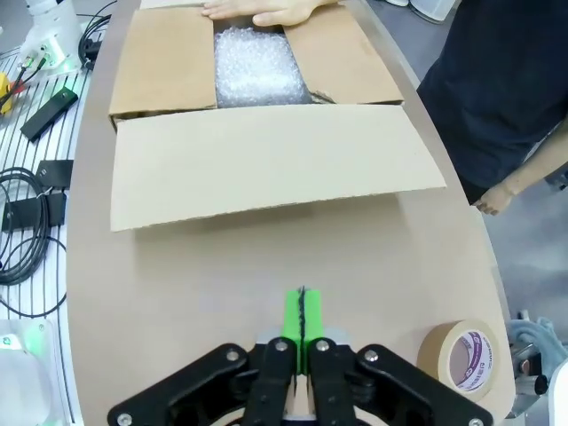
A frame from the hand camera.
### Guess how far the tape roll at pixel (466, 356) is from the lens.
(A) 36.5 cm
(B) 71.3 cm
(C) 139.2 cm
A

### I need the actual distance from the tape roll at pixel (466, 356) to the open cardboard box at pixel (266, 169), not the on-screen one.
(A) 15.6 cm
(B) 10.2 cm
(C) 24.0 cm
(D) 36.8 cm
D

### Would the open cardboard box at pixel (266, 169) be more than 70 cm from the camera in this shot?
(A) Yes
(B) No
B

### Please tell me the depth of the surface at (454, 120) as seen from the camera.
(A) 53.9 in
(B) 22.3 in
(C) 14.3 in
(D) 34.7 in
B

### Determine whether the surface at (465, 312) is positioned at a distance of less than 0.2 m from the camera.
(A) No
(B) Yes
A

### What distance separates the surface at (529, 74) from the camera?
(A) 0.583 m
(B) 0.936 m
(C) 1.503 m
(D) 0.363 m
D

